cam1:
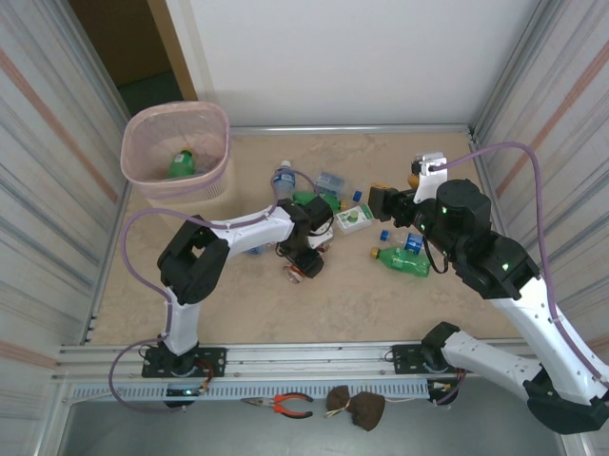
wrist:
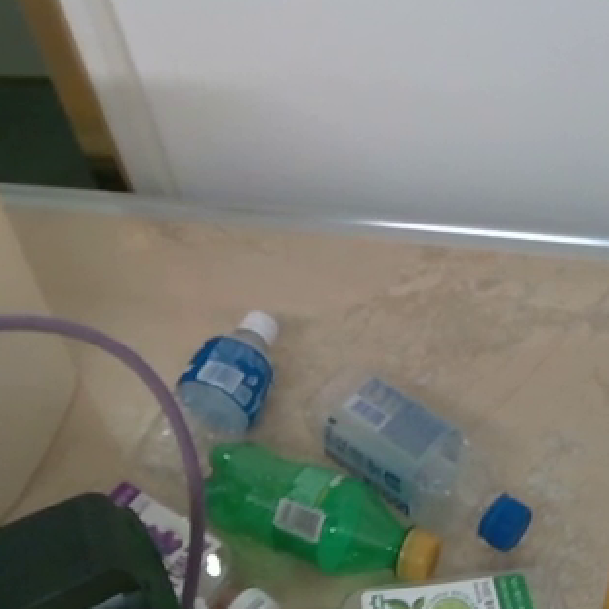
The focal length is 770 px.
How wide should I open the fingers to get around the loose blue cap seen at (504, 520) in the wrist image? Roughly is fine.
Roughly 29mm.

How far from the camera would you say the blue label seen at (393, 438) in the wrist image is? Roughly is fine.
Roughly 498mm.

